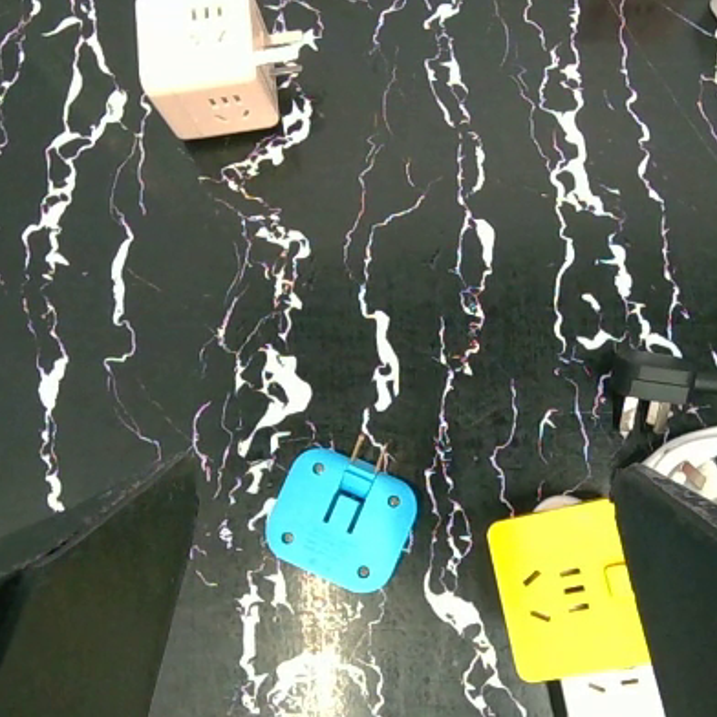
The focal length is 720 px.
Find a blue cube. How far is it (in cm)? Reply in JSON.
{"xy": [341, 516], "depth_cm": 33.9}
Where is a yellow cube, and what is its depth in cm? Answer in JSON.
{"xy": [569, 597], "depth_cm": 25.8}
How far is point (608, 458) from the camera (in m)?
0.354
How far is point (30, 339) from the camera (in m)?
0.381
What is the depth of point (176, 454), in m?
0.365
